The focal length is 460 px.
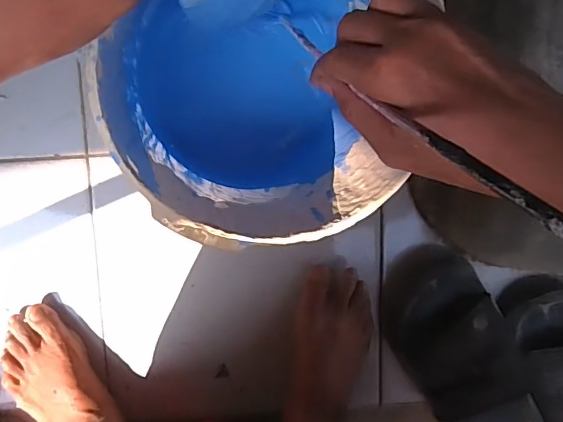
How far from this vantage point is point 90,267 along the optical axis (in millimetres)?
466

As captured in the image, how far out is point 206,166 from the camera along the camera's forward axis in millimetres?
438

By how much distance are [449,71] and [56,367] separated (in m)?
0.44

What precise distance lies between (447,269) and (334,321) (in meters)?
0.13

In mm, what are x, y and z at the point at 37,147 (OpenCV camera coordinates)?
(-255, -66, 447)

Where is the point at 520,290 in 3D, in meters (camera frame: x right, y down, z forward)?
(0.242, 0.079, 0.533)

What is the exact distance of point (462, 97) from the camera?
204 millimetres

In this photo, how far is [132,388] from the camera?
1.655 ft

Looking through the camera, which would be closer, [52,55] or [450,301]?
[52,55]

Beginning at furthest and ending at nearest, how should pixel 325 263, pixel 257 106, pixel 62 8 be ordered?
pixel 325 263
pixel 257 106
pixel 62 8

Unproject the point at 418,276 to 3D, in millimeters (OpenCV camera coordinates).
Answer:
(138, 65, 516)

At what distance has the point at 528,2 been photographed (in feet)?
1.30

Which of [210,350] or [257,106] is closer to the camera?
[257,106]

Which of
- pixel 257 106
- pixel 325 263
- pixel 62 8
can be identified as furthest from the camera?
pixel 325 263

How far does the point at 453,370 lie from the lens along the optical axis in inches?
20.06

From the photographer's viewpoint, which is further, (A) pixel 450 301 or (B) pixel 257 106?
(A) pixel 450 301

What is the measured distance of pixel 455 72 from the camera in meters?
0.20

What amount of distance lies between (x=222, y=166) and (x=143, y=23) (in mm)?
157

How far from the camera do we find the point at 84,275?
0.47 meters

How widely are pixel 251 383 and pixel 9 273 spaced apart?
0.932 feet

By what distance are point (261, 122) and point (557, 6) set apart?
0.848ft

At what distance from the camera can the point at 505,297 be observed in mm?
540

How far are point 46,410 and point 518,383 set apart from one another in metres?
0.47
